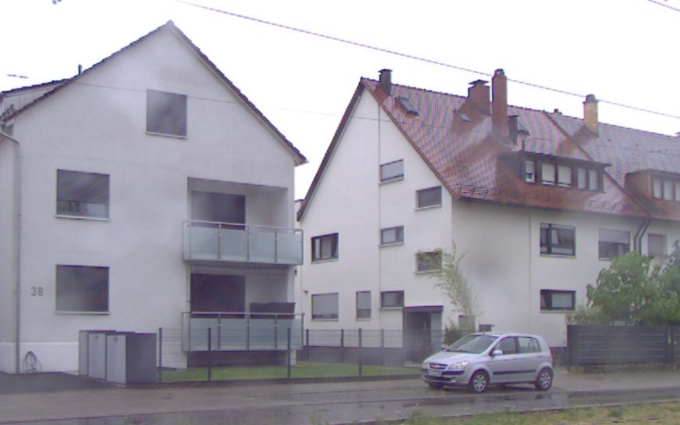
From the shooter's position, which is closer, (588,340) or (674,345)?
(588,340)

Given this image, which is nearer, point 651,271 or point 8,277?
point 8,277

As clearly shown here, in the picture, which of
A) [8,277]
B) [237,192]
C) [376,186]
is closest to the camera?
[8,277]

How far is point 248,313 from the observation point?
89.4ft

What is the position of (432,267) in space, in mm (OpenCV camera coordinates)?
(3638, 2171, 33938)

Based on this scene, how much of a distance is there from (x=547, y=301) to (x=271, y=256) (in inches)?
558

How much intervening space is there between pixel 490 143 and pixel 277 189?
40.6ft

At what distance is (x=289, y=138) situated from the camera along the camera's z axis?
29.7 meters

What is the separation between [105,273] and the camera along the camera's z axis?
25.1m

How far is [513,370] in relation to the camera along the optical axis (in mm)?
21855

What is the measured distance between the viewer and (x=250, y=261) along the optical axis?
92.7 feet

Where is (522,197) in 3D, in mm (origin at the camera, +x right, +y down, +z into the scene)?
(7360, -508, 35150)

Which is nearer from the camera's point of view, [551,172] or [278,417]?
[278,417]

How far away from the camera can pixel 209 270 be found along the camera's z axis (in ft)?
94.1

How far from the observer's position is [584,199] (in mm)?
37861

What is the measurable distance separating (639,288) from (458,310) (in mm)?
8205

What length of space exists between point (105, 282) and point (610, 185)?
25.4m

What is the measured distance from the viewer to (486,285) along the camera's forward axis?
113 feet

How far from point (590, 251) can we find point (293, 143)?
52.3ft

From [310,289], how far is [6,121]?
1967cm

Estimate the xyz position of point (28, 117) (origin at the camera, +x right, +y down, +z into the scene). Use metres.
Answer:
(-9.29, -2.73, 24.12)

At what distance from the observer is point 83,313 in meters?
24.5

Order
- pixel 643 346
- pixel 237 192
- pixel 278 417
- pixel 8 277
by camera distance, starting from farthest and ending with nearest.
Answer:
pixel 643 346, pixel 237 192, pixel 8 277, pixel 278 417
